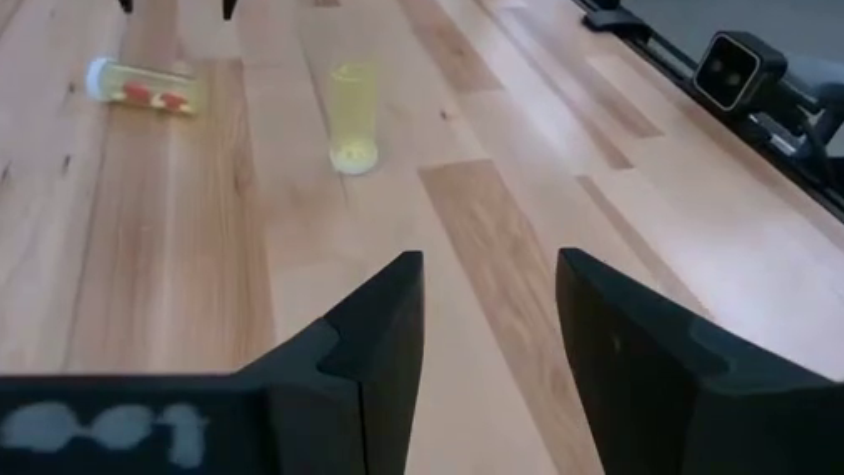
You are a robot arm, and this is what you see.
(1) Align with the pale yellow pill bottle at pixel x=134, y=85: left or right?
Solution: left
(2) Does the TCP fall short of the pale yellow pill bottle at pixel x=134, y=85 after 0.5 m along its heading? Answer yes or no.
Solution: no
